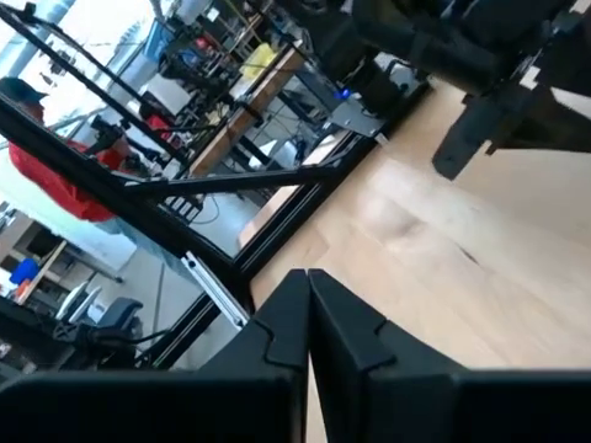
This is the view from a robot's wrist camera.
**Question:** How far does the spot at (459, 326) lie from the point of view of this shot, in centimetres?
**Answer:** 31.0

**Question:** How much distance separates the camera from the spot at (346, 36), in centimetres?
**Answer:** 51.9

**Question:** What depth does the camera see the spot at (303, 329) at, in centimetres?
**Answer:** 7.2

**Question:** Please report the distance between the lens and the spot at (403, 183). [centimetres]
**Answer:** 48.6

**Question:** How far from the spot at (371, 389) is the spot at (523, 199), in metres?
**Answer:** 0.335

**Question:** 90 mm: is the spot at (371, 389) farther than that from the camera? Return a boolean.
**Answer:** false

